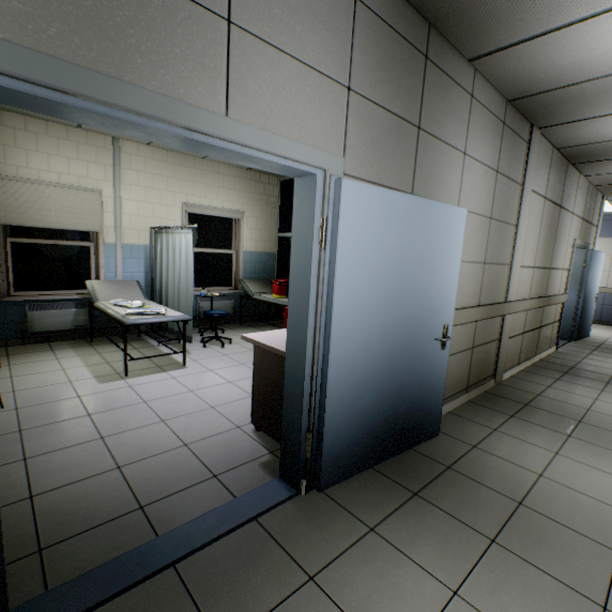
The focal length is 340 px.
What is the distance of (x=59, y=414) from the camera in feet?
10.3

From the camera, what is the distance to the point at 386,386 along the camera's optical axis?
8.43 feet

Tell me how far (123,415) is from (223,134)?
2801 millimetres

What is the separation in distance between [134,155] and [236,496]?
5.75 metres

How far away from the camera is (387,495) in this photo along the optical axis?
2.35m

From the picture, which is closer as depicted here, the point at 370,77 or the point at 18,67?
the point at 18,67

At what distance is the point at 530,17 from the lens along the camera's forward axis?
7.81ft

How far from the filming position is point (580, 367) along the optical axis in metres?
5.79

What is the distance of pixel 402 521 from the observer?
213 centimetres

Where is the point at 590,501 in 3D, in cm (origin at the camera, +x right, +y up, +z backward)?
(200, -138, -244)

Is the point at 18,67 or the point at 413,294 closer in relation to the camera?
the point at 18,67

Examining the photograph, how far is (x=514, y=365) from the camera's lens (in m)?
5.24

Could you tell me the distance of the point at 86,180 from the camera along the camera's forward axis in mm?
5365

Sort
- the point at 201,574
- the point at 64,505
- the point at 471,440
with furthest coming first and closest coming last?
the point at 471,440, the point at 64,505, the point at 201,574

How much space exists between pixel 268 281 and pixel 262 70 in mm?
6047

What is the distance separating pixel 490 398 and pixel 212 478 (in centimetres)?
342

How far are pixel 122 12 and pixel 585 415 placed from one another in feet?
16.9

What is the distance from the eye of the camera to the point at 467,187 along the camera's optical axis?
10.8 feet

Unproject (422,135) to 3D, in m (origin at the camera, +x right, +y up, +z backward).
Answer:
(0.89, 1.31, -2.66)

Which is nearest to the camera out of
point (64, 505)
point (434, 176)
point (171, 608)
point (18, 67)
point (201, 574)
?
point (18, 67)

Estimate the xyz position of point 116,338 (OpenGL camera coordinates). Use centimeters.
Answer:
(-324, -56, -578)

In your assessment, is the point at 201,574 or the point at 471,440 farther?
the point at 471,440

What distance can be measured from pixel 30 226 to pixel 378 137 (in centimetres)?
520
